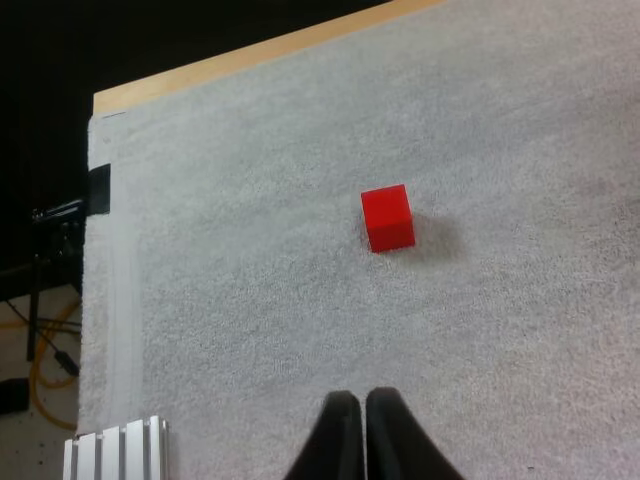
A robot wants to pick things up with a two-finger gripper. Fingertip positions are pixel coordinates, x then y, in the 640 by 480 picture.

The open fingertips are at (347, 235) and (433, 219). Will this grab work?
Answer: Yes

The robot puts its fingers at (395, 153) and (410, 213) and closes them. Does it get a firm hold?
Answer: No

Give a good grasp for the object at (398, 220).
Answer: [[356, 232], [423, 220]]

